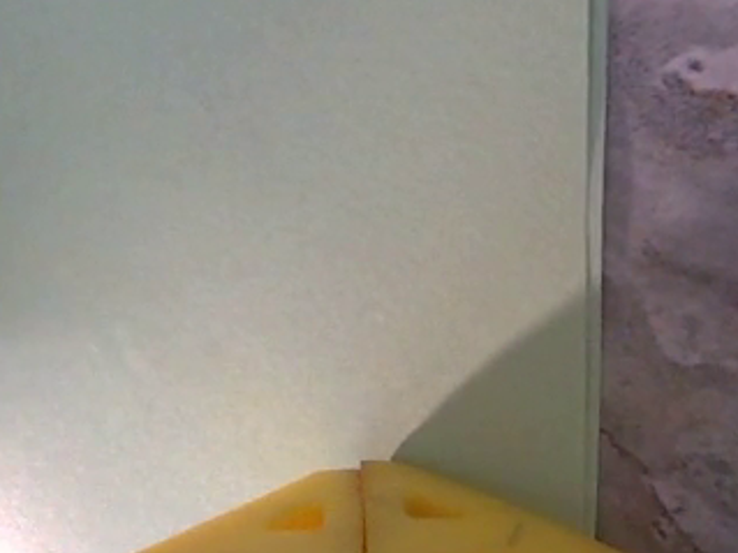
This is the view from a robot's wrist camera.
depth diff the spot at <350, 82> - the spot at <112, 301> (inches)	-1
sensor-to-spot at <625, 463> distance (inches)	3
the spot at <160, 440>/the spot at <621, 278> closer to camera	spot at <621, 278>
